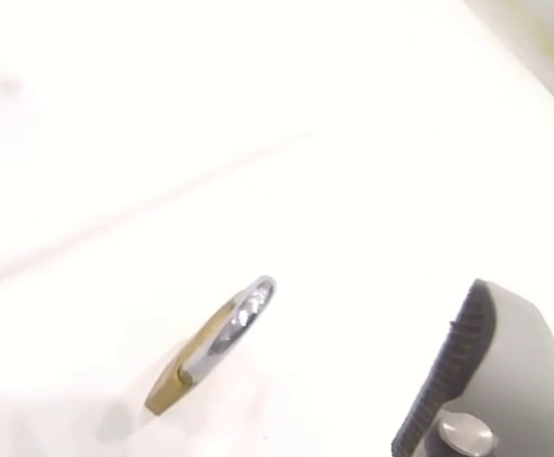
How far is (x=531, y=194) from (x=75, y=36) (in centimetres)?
30.7

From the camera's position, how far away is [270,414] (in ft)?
0.638

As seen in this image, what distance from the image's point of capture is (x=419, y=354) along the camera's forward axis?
0.806 feet

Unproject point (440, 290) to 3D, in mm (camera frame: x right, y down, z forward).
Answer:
(89, 34, 276)

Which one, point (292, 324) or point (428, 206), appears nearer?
point (292, 324)

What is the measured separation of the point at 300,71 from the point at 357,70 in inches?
1.88

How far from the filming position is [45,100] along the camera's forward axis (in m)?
0.221

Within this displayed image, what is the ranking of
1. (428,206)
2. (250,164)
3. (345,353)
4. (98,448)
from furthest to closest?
(428,206) > (250,164) > (345,353) > (98,448)

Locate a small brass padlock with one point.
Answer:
(187, 374)

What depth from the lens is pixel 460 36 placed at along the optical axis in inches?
16.89

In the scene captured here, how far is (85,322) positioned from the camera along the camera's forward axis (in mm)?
178

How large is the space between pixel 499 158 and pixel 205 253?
0.798 feet

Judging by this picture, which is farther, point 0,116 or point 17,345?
point 0,116

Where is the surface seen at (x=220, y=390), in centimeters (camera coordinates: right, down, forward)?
(-2.3, 6.5, 19.0)

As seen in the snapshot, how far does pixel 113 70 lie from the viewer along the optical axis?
0.819 feet

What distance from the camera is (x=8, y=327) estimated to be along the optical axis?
16.3 centimetres

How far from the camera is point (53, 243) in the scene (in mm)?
187

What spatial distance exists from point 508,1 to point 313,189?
6.972 feet
